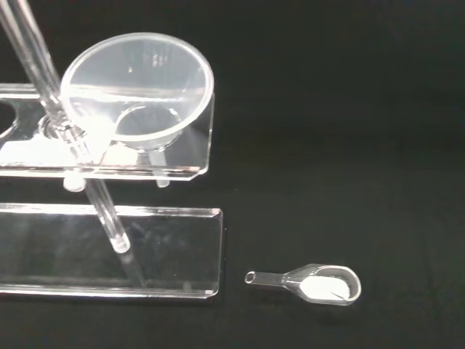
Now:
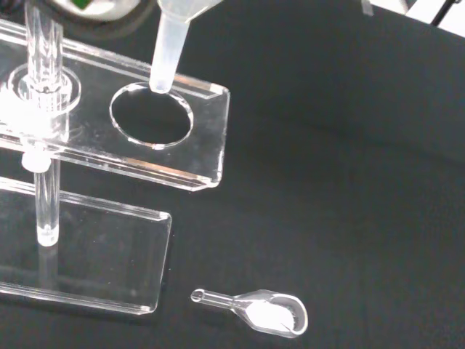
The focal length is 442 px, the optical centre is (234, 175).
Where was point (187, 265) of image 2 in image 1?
[241, 251]
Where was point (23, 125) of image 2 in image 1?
[52, 158]
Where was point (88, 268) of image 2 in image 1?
[157, 266]
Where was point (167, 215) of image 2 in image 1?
[218, 210]
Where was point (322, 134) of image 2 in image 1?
[366, 107]
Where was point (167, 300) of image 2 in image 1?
[226, 284]
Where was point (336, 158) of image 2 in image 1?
[382, 127]
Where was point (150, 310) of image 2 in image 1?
[213, 293]
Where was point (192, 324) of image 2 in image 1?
[251, 302]
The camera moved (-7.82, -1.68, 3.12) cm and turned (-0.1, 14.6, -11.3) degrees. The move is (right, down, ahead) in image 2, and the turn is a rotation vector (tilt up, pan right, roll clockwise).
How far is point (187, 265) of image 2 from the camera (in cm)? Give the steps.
Match in image 1: (241, 251)
Lens distortion: small
With the camera's turn undone = (241, 251) rotated by (0.1, -14.6, 11.3) degrees = (111, 241)
Disparity in x = 111 - 187 = -76 px
Pixels from centre = 111 - 234 = -123 px
Depth = (focal length · move right - pixels from centre · move ahead) / disparity = (442 · (-7.82) - (-123) · 3.12) / (-76) = (-3456.44 - (-383.76)) / (-76) = -3072.68 / (-76) = 40.4 cm
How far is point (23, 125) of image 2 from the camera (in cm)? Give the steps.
Match in image 1: (52, 158)
Lens distortion: small
With the camera's turn undone = (52, 158) rotated by (0.1, -14.6, 11.3) degrees = (-89, 101)
Disparity in x = -89 - 23 = -112 px
Pixels from centre = -89 - 234 = -323 px
Depth = (focal length · move right - pixels from centre · move ahead) / disparity = (442 · (-7.82) - (-323) · 3.12) / (-112) = (-3456.44 - (-1007.76)) / (-112) = -2448.68 / (-112) = 21.9 cm
